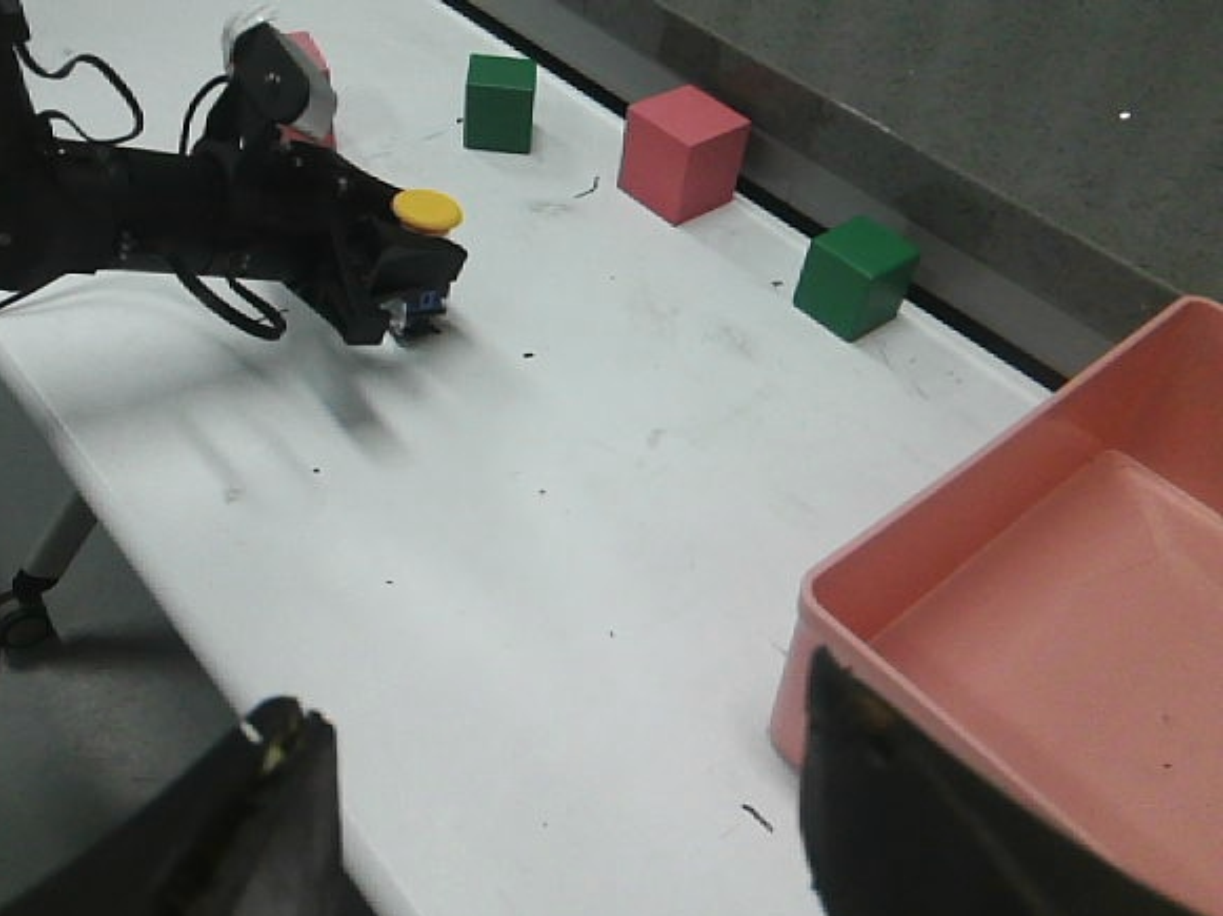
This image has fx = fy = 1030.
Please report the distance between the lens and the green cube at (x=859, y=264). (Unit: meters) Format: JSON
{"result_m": 0.611}
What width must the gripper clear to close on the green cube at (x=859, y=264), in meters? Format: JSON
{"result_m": 0.062}
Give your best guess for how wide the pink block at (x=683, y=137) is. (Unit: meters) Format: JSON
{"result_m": 0.079}
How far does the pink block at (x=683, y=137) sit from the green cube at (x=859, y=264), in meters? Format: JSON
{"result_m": 0.148}
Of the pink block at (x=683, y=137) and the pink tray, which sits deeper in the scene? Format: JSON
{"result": "pink block"}
